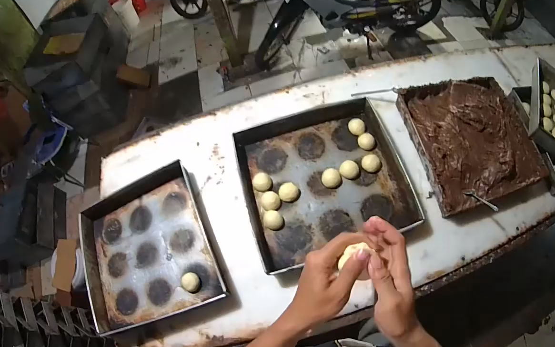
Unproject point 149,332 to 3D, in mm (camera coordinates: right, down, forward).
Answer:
(-377, 448, 691)

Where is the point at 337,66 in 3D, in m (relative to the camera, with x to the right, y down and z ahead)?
(0.513, -0.951, 2.427)

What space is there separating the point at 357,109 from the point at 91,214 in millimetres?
930

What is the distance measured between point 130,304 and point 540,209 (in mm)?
1307

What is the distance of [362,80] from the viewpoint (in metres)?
0.950

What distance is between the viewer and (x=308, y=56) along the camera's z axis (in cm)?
234.2

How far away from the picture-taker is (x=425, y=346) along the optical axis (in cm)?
30.1

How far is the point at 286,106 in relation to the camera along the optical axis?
93.9 centimetres

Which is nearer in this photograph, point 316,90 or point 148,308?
point 148,308

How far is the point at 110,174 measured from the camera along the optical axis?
941 mm

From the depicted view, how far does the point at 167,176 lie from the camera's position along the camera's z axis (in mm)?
868

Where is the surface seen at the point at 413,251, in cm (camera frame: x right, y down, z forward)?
(36.4, 20.8, 70.6)

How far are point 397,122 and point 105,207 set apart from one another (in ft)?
3.208

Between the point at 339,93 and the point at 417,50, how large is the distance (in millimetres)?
2120

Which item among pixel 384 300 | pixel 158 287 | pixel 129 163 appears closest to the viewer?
pixel 384 300

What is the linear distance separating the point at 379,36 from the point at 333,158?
2202mm

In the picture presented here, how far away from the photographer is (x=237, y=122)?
93.9 centimetres

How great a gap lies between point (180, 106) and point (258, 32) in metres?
1.076

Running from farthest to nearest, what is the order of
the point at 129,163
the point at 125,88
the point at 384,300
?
the point at 125,88 > the point at 129,163 > the point at 384,300

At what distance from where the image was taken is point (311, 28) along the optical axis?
91.99 inches

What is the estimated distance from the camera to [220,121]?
953 mm

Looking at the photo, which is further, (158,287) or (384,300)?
(158,287)

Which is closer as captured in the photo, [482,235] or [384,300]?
[384,300]
